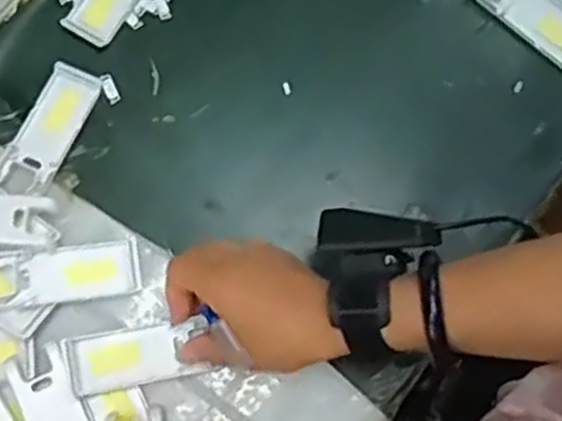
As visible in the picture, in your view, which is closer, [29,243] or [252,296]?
[252,296]

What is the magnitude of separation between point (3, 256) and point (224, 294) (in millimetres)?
164

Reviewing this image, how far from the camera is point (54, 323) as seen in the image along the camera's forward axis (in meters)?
0.53

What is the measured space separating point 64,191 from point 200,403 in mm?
179

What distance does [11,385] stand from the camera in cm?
51.4

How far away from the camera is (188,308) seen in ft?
1.68

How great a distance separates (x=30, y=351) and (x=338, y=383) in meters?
0.21

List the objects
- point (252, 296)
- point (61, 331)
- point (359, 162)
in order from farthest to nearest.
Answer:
point (359, 162) → point (61, 331) → point (252, 296)

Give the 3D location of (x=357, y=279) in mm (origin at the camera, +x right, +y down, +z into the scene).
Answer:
(45, 41, 473)

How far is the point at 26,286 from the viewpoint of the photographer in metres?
0.53

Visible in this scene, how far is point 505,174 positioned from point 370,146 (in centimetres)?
10.2

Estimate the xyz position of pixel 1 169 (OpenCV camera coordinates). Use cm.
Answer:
(-20.2, -3.0, 55.5)

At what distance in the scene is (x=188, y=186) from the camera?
578 millimetres

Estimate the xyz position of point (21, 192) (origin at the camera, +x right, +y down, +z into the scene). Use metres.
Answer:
(-0.187, -0.013, 0.554)

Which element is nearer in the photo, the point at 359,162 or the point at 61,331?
the point at 61,331

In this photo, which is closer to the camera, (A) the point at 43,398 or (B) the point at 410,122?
(A) the point at 43,398

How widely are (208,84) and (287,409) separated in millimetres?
245

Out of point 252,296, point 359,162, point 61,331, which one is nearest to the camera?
point 252,296

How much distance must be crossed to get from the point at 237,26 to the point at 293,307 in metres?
0.25

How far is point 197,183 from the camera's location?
579 millimetres

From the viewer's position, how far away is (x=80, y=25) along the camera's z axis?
59.0 cm

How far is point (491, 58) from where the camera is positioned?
602 mm

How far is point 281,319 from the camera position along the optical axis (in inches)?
18.42
